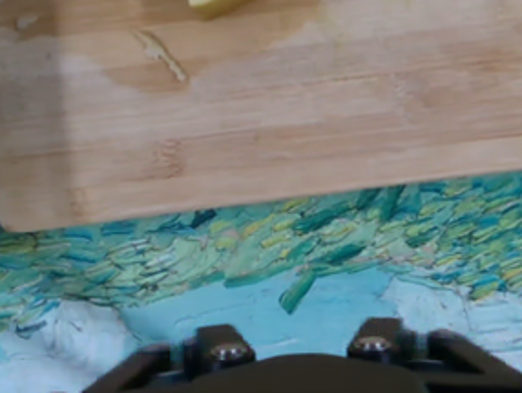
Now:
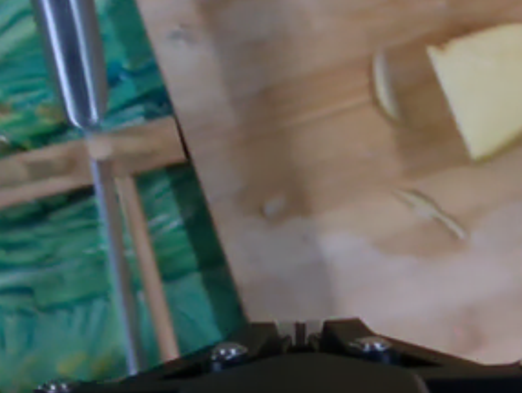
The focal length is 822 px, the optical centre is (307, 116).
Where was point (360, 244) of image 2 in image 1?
[95, 69]
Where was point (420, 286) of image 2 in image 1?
[139, 115]
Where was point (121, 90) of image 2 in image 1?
out of view
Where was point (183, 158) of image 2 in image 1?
out of view
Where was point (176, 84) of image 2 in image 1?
out of view
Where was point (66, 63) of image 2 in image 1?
out of view
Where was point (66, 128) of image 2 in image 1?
out of view
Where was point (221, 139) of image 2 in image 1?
out of view
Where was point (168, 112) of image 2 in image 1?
out of view
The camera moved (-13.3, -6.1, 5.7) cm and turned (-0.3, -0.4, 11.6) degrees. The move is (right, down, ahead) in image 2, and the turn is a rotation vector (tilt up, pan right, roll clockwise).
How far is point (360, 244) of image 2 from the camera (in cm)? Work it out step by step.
Match in image 1: (95, 69)
Lens distortion: small
Without the rotation = (95, 69) rotated by (0.3, 0.4, -11.6) degrees = (95, 108)
Shift in x = 95 - 360 = -265 px
Pixels from centre = 95 - 307 = -212 px
Depth = (focal length * move right - pixels from centre * move ahead) / shift = (822 * (-13.3) - (-212) * 5.7) / (-265) = (-10932.6 - (-1208.4)) / (-265) = -9724.2 / (-265) = 36.7 cm
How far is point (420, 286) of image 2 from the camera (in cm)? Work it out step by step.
Match in image 1: (139, 115)
Lens distortion: small
Without the rotation = (139, 115) rotated by (0.3, 0.4, -11.6) degrees = (148, 144)
Shift in x = 148 - 420 = -272 px
Pixels from centre = 148 - 307 = -159 px
Depth = (focal length * move right - pixels from centre * move ahead) / shift = (822 * (-13.3) - (-159) * 5.7) / (-272) = (-10932.6 - (-906.3)) / (-272) = -10026.3 / (-272) = 36.9 cm
